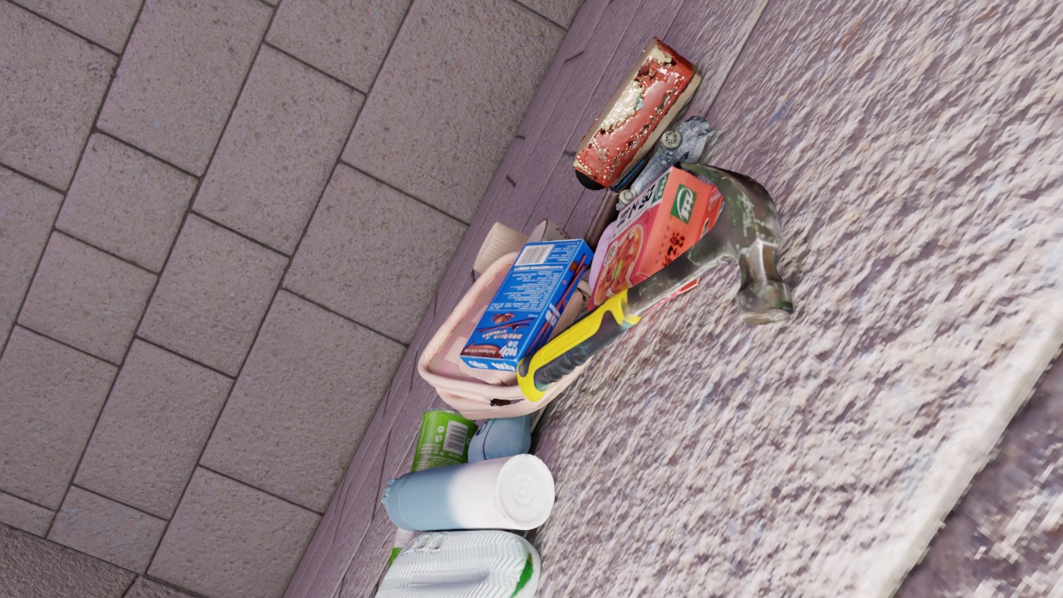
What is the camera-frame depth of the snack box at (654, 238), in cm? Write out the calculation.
Edges: (587, 306), (717, 189)
True span across the view: about 15.2 cm
Apparent span = sqrt((717 - 587)^2 + (306 - 189)^2) = 175 px
Focal length: about 760 px
Depth = focal length * true span / apparent span = 760 * 15.2 / 175 = 66.0 cm
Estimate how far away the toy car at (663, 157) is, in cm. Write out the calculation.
Edges: (619, 193), (716, 131)
True span across the view: about 11.0 cm
Apparent span = sqrt((716 - 619)^2 + (193 - 131)^2) = 115 px
Depth = focal length * true span / apparent span = 760 * 11.0 / 115 = 72.7 cm
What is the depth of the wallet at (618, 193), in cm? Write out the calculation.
Edges: (652, 150), (587, 241)
True span across the view: about 12.3 cm
Apparent span = sqrt((652 - 587)^2 + (241 - 150)^2) = 112 px
Depth = focal length * true span / apparent span = 760 * 12.3 / 112 = 83.5 cm
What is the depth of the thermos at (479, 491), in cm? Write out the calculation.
Edges: (383, 495), (554, 492)
True span across the view: about 16.5 cm
Apparent span = sqrt((554 - 383)^2 + (495 - 492)^2) = 171 px
Depth = focal length * true span / apparent span = 760 * 16.5 / 171 = 73.3 cm
